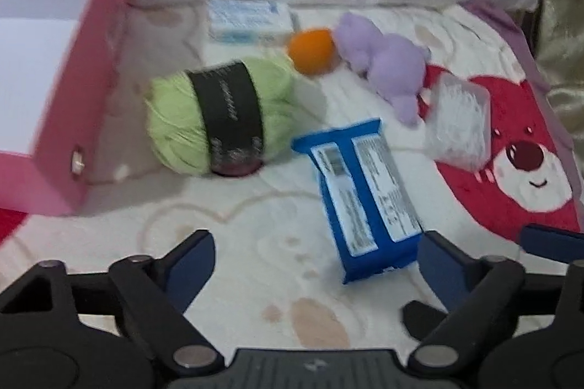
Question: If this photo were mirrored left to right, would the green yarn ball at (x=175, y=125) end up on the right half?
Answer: Yes

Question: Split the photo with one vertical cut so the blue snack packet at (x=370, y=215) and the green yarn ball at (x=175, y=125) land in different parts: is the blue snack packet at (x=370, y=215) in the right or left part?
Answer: Right

